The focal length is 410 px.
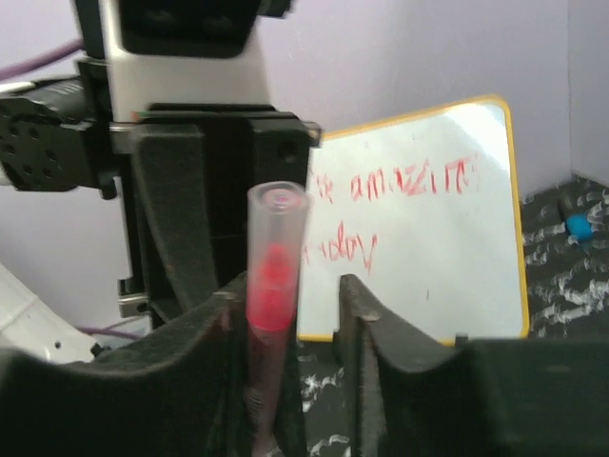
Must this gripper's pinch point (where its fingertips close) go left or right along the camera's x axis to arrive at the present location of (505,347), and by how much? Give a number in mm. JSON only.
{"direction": "right", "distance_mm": 21}

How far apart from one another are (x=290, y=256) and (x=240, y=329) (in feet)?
0.118

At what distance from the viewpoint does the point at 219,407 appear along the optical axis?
96 millimetres

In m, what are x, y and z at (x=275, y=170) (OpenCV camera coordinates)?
(-0.010, -0.021, 0.151)

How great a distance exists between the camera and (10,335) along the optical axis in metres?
0.388

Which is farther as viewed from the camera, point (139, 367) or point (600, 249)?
point (600, 249)

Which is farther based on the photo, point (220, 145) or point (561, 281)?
point (561, 281)

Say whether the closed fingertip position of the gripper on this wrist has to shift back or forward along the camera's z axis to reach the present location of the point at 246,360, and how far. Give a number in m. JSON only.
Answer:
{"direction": "back", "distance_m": 0.025}

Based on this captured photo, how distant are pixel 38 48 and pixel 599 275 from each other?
0.802 m

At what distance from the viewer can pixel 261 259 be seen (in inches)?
3.89

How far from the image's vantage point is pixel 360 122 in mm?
671

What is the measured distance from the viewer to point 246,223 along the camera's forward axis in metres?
0.163

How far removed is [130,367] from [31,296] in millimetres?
427

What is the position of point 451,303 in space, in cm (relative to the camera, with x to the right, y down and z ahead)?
(16.5, 8.3, 45.6)

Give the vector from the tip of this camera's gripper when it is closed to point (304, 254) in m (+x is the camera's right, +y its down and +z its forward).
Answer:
(0.003, 0.017, 0.420)

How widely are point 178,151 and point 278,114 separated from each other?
4.4 cm

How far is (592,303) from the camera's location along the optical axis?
0.476m

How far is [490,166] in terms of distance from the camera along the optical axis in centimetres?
45.1

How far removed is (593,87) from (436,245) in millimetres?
425

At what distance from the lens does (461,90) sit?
2.197 ft

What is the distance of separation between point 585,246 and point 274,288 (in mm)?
610

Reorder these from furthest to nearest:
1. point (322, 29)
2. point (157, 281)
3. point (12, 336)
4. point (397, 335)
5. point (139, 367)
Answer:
point (322, 29) → point (12, 336) → point (157, 281) → point (397, 335) → point (139, 367)

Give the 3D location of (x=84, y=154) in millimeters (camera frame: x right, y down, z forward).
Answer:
(-117, -39, 222)

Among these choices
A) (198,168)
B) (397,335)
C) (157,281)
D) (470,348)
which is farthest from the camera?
(157,281)

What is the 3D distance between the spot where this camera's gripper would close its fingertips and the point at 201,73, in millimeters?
83

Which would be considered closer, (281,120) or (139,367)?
(139,367)

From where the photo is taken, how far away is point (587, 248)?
0.555 meters
